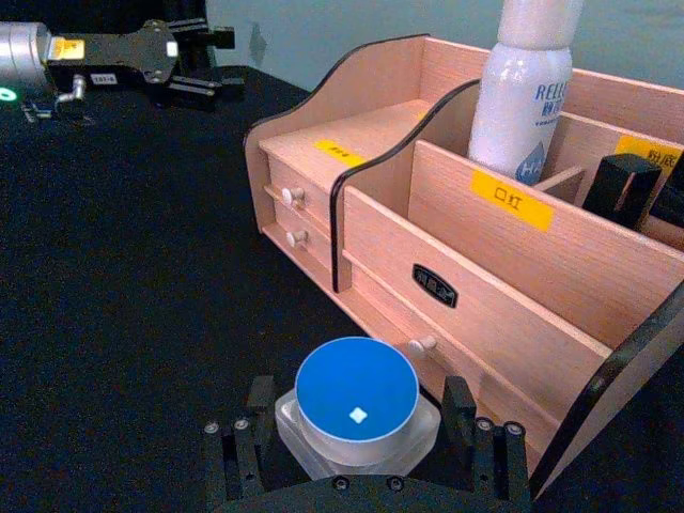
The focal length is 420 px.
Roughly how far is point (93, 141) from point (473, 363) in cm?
54.7

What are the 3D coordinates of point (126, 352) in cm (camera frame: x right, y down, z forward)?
(-13.7, 6.2, 27.0)

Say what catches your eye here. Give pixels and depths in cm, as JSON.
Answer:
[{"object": "jar", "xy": [357, 399], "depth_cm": 17.7}]

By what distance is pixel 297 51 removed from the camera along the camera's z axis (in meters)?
0.711

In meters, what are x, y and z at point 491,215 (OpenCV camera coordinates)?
(0.087, -0.023, 0.239)

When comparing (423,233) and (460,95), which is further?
(460,95)

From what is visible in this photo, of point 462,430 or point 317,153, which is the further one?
point 317,153

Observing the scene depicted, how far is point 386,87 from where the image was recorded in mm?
376

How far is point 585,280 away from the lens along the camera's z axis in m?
0.206

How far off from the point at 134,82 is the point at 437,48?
260 millimetres

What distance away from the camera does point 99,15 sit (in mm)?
817

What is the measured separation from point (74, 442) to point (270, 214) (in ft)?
0.708

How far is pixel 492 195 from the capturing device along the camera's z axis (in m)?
0.233

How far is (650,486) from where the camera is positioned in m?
0.199

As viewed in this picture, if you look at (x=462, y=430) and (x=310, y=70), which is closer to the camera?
(x=462, y=430)

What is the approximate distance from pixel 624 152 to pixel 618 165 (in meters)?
0.036

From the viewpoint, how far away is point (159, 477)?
0.680 feet

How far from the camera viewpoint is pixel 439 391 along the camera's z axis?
0.776 feet
